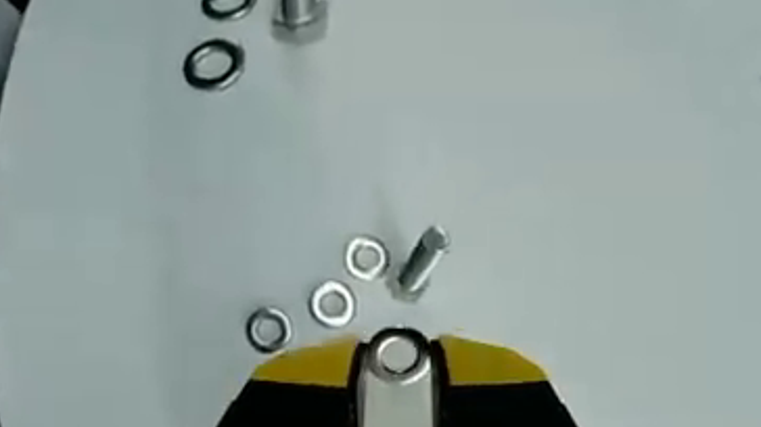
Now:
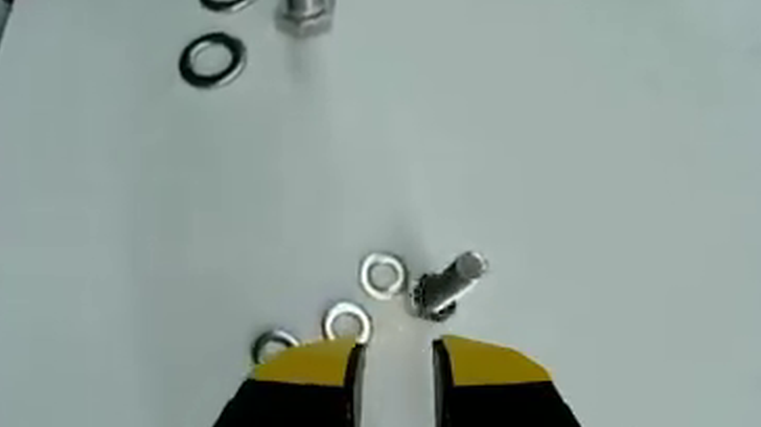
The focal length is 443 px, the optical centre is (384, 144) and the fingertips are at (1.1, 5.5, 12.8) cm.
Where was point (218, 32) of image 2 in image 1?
[219, 39]
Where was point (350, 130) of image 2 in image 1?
[338, 127]
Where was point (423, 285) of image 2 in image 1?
[403, 268]
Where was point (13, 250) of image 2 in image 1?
[28, 241]
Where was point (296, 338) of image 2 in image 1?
[286, 315]
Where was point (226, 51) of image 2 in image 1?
[226, 56]
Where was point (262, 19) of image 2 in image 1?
[259, 26]
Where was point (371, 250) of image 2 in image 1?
[355, 234]
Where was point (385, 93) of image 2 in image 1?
[372, 92]
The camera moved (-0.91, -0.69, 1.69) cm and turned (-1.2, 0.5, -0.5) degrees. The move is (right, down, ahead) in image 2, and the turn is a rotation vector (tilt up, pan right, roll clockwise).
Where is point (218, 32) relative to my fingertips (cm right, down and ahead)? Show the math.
Same point in image 1: (219, 39)
Lens distortion: small
With the camera's turn undone = (219, 39) rotated by (1.2, -0.5, 0.5) degrees = (215, 27)
Shift in y = 27 - 32 = -5 px, too small to triangulate
Depth ≈ 21.6 cm
Right of the camera ≈ -8.7 cm
Down from the camera ≈ -5.9 cm
Offset = (right, down, depth) - fingertips = (-8.7, -5.9, 21.6) - (1.1, 5.5, 12.8) = (-9.8, -11.4, 8.8) cm
Between the fingers? no
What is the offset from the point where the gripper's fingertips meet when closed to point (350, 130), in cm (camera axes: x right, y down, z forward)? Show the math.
Same point in image 1: (338, 127)
Lens distortion: small
With the camera's turn undone = (338, 127) rotated by (1.2, -0.5, 0.5) degrees = (334, 117)
Shift in x = 334 - 350 = -16 px
Pixels from centre = 334 - 384 = -50 px
Depth = (focal length * move right - pixels from centre * move ahead) / shift = (443 * (-0.91) - (-50) * 1.69) / (-16) = (-403.13 - (-84.5)) / (-16) = -318.63 / (-16) = 19.9 cm
Right of the camera = (x - centre x) * depth / focal length = (350 - 384) * 19.9 / 443 = -1.5 cm
Down from the camera = (y - centre y) * depth / focal length = (130 - 144) * 19.9 / 443 = -0.6 cm
Offset = (right, down, depth) - fingertips = (-1.5, -0.6, 19.9) - (1.1, 5.5, 12.8) = (-2.6, -6.1, 7.1) cm
Between the fingers? no
